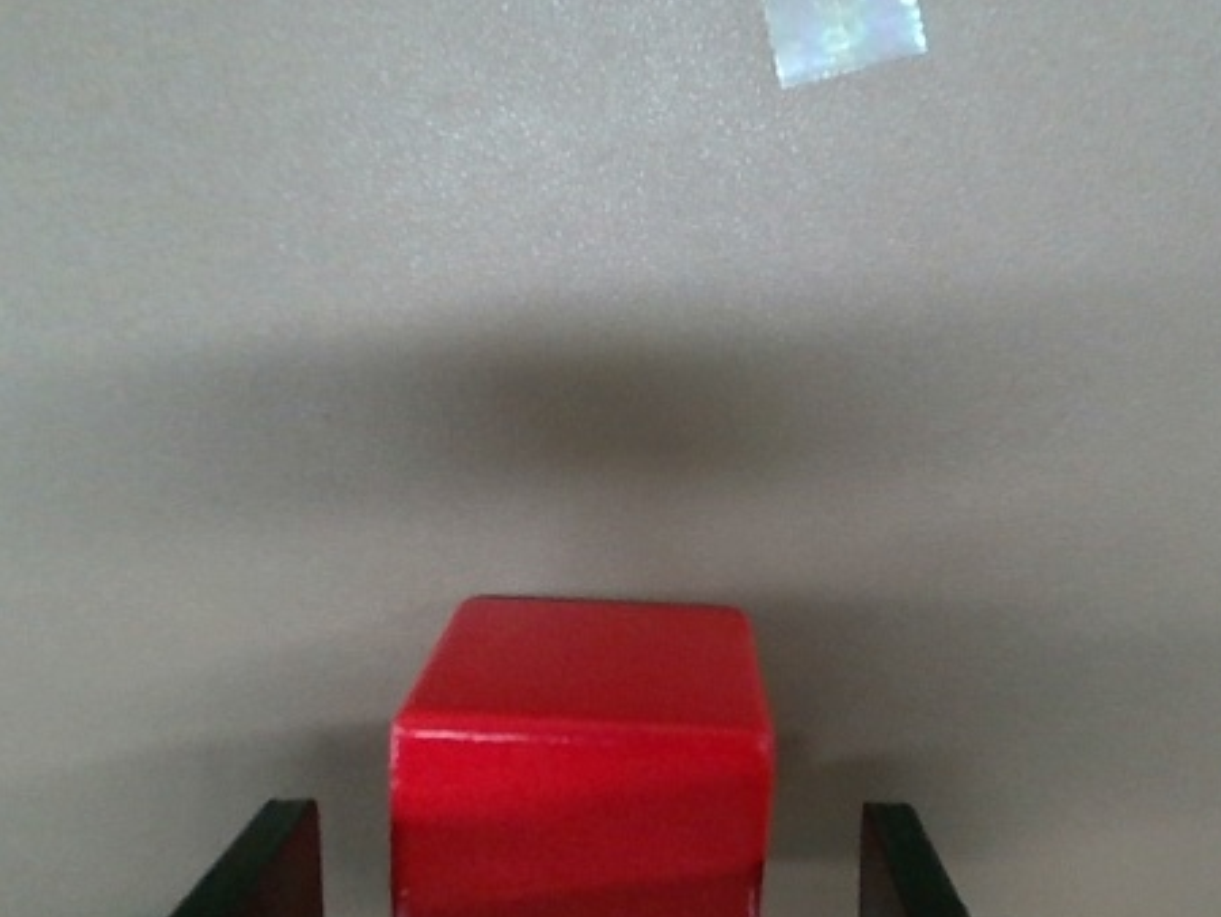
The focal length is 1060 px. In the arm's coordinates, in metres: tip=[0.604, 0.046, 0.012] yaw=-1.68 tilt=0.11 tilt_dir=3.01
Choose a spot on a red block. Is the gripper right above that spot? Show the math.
Red block: at (573, 866)
Spot straight below the gripper: (591, 837)
Error right in the image ≈ 0.000 m
Error up in the image ≈ 0.013 m, ignoring height (the point only appears below the landing spot because of the viewpoint)
Image right, in the arm's axes = (cos(yaw), sin(yaw)) = (cos(-1.68), sin(-1.68)) = (-0.109, -0.994)
Image up, in the arm's axes = (-sin(yaw), cos(yaw)) = (0.994, -0.109)
Move = error right * image right + error up * image up = 0.000 * (-0.109, -0.994) + 0.013 * (0.994, -0.109) = (0.013, -0.001) m
New position = tip + move = (0.604, 0.046) + (0.013, -0.001) = (0.617, 0.045) m
Length of the move = sqrt(0.013^2 + (-0.001)^2) = 0.013 m
Lined up (within 0.02 m)? 0.013 < 0.02, so yes
